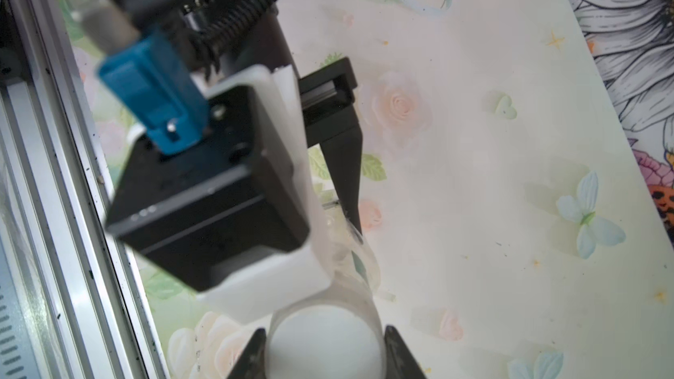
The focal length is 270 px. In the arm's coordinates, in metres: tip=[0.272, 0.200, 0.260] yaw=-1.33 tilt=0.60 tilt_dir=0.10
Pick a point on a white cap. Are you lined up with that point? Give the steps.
White cap: at (321, 359)
Going straight down, the gripper lands at: (326, 338)
Gap right in the picture ≈ -0.003 m
Gap up in the picture ≈ 0.000 m
Picture right, in the arm's axes = (cos(yaw), sin(yaw)) = (cos(-1.33), sin(-1.33)) = (0.238, -0.971)
Picture up, in the arm's axes = (-sin(yaw), cos(yaw)) = (0.971, 0.238)
Move = gap right × picture right + gap up × picture up = -0.003 × (0.238, -0.971) + 0.000 × (0.971, 0.238) = (-0.001, 0.003) m
Target = tip + move = (0.272, 0.200) + (-0.001, 0.003) = (0.271, 0.203) m
Length of the move = √((-0.001)² + 0.003²) = 0.003 m
Lined up (within 0.02 m)? 0.003 < 0.02, so yes
